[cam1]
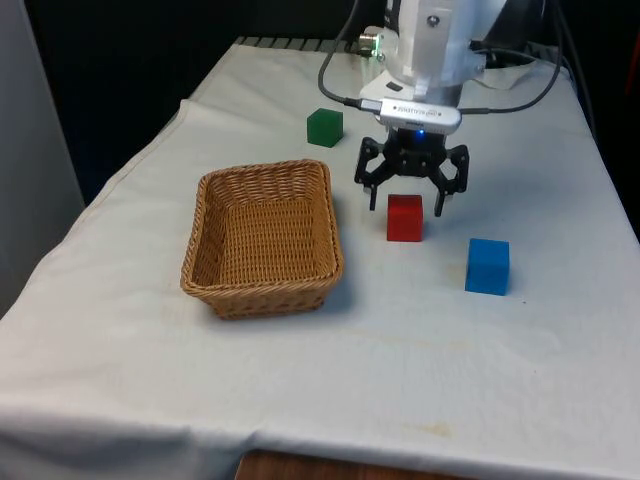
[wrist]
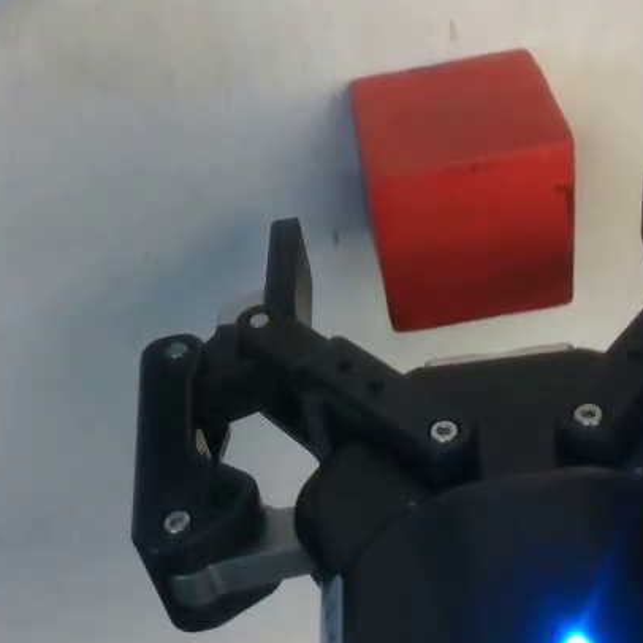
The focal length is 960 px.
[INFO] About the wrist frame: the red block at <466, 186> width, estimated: 0.05 meters.
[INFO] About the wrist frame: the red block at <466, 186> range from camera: 0.22 meters.
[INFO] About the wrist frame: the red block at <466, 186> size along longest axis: 0.07 meters.
